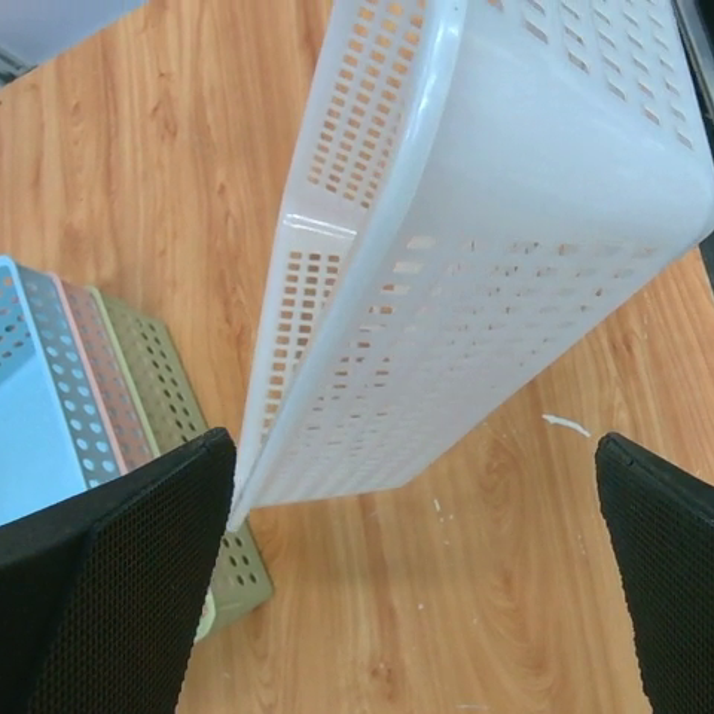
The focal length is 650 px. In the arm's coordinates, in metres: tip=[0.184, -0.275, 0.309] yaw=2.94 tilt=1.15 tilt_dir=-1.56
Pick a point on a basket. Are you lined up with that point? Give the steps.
Basket: pixel (499, 200)
Going straight down, the gripper lands at: (610, 493)
Offset right in the image ~ 0.024 m (measured in the arm's xy plane; from this camera angle, the point appears left of the landing spot)
Offset up in the image ~ 0.053 m
Image right, in the arm's axes = (cos(yaw), sin(yaw)) = (cos(2.94), sin(2.94)) = (-0.980, 0.200)
Image up, in the arm's axes = (-sin(yaw), cos(yaw)) = (-0.200, -0.980)
Move = offset right * image right + offset up * image up = 0.024 * (-0.980, 0.200) + 0.053 * (-0.200, -0.980) = (-0.034, -0.047) m
Target = tip + move = (0.184, -0.275) + (-0.034, -0.047) = (0.150, -0.322) m
Length of the move = sqrt((-0.034)**2 + (-0.047)**2) = 0.058 m
Lined up (within 0.02 m)? 0.058 >= 0.02, so no
